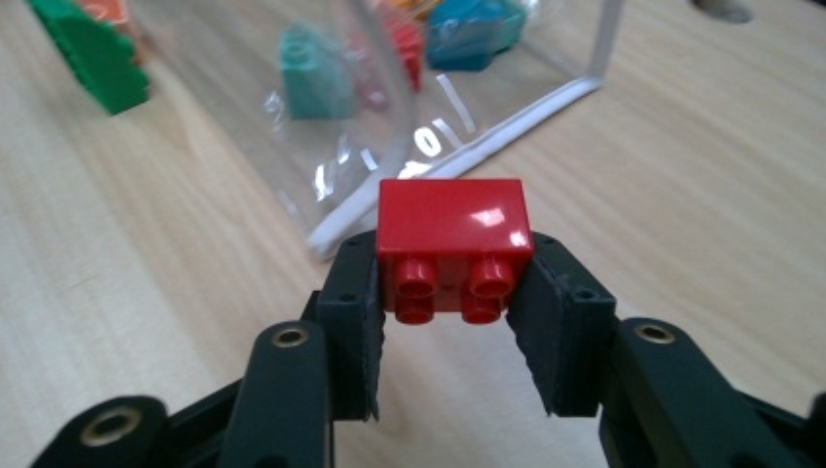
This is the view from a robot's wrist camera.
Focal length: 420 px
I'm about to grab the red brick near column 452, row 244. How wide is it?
3.0 centimetres

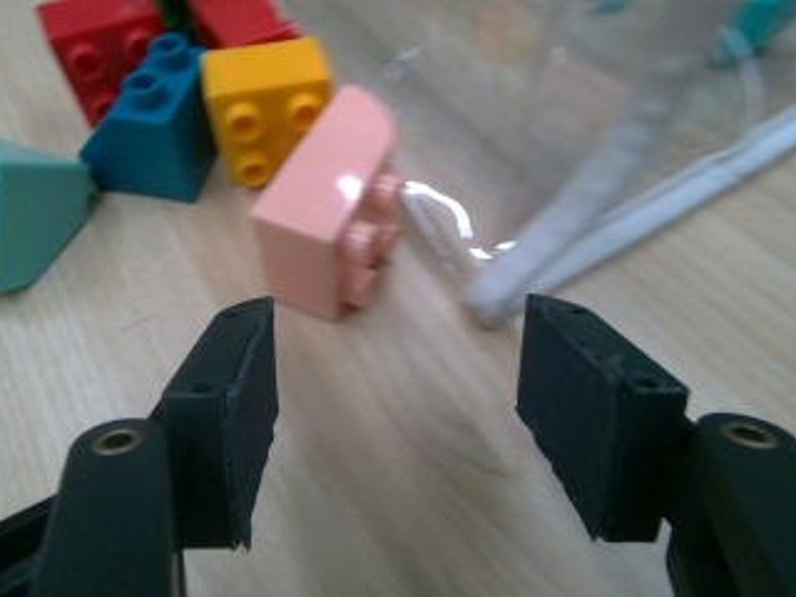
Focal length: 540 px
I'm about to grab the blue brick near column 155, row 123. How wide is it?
2.9 centimetres

